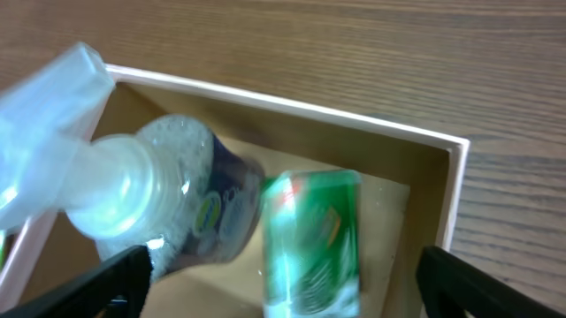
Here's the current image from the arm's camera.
Operator: I need to center on the box at pixel column 299, row 135. Shift left or right?
Robot: right
